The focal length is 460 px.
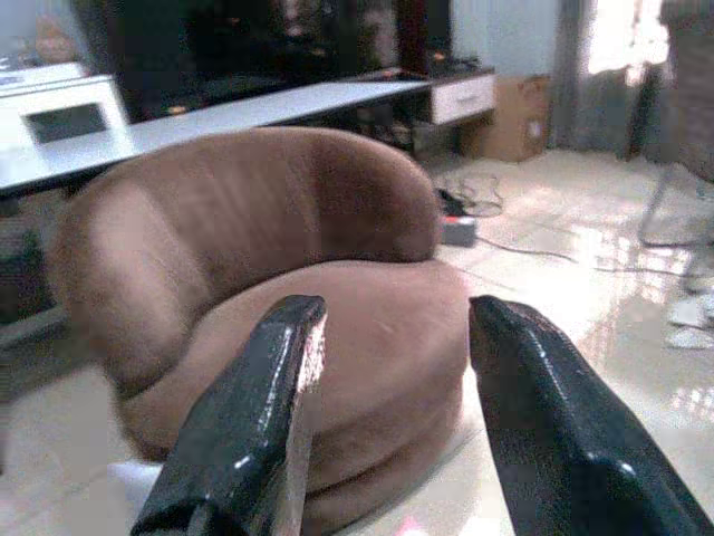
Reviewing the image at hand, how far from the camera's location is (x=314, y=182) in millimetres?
1097

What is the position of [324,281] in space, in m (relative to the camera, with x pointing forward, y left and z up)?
(1.018, 0.082, -0.033)

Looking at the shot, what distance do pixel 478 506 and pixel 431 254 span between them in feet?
1.754

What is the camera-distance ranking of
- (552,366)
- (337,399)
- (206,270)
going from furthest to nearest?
(206,270) > (337,399) > (552,366)

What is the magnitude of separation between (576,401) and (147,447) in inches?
34.04

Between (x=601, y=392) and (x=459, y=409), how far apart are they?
952 mm

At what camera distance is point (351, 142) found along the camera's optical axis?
3.565ft

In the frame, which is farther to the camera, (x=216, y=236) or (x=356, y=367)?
(x=216, y=236)

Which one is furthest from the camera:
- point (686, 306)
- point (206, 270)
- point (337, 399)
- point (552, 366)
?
point (686, 306)

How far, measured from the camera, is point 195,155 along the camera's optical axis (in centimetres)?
104.6

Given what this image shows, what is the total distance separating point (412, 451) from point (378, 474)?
0.076 meters

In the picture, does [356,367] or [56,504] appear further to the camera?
[56,504]

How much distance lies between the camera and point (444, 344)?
0.830 meters

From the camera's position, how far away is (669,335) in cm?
121.4

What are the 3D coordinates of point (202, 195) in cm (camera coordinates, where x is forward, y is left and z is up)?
(101.3, 35.2, 15.8)

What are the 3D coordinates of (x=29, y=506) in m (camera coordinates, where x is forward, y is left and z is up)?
(1.009, 0.733, -0.528)

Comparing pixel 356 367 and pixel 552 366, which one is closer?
pixel 552 366

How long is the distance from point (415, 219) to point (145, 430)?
2.223 feet

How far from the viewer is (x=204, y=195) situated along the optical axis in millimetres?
1015

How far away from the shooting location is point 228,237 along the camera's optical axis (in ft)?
3.370

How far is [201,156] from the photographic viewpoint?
1050 mm

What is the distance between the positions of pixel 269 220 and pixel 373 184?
25.7 centimetres

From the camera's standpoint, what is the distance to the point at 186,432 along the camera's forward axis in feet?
0.209
